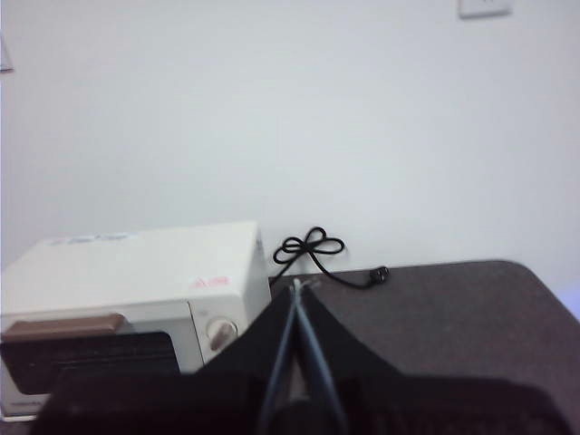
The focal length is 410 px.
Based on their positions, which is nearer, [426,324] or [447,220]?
[426,324]

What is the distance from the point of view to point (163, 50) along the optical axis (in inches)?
28.17

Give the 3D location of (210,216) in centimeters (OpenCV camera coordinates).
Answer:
(-17.7, 0.0, 83.4)

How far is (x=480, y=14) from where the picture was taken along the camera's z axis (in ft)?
2.261

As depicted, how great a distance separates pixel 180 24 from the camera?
2.297 ft

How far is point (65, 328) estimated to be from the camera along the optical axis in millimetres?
464

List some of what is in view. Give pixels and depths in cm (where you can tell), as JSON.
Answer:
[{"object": "oven", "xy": [136, 290], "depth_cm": 50.0}, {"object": "cord", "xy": [316, 249]}]

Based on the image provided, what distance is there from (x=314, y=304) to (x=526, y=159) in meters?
0.810

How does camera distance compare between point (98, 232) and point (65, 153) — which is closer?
point (65, 153)

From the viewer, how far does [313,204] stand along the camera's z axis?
2.703ft

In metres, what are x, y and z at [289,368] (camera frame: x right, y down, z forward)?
(-0.002, 0.042, 0.113)

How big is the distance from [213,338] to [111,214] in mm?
465

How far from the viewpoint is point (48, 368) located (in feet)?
1.736

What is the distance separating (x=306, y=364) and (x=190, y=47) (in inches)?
28.37

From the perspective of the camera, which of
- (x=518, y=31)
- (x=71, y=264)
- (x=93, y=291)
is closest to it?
(x=93, y=291)

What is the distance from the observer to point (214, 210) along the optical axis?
0.829m

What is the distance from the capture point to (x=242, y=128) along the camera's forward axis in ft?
2.511

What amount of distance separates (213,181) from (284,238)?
18.7cm
